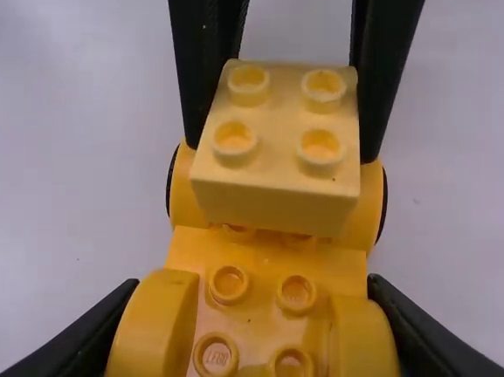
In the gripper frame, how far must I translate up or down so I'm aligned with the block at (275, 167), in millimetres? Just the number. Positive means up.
+43
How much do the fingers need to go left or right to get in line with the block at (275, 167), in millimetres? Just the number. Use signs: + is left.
-5
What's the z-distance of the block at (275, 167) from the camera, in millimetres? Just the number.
70
